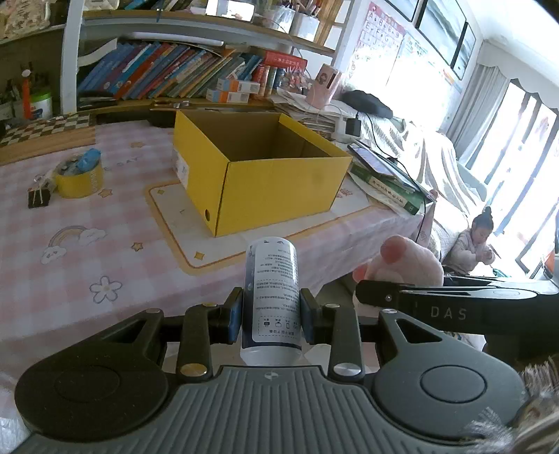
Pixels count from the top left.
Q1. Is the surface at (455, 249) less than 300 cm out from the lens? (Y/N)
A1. Y

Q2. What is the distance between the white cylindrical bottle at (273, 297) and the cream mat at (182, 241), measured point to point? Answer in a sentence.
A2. The vector from the white cylindrical bottle at (273, 297) to the cream mat at (182, 241) has a length of 24 cm.

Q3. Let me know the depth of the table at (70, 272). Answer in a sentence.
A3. The distance between the lens and the table at (70, 272) is 24 cm.

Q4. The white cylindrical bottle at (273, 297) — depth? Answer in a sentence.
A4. Along the camera's viewing axis, the white cylindrical bottle at (273, 297) is 13 cm out.

